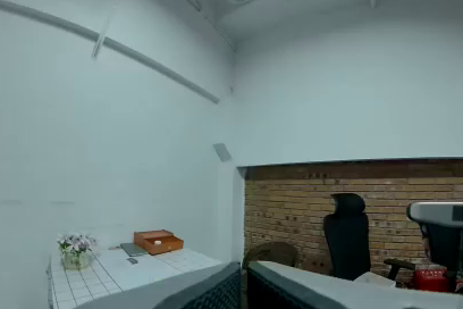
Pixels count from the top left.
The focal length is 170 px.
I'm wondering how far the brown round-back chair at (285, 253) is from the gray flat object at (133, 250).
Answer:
1268 millimeters
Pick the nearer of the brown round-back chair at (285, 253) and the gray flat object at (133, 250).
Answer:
the gray flat object
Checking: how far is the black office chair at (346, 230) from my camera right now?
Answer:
1111 millimeters
